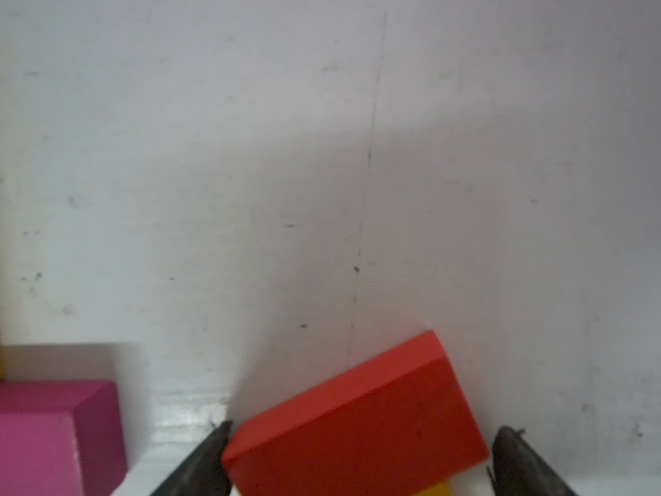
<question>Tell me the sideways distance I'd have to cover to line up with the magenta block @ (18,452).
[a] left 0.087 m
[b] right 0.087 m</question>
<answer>a</answer>
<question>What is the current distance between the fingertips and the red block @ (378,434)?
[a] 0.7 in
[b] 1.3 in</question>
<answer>a</answer>
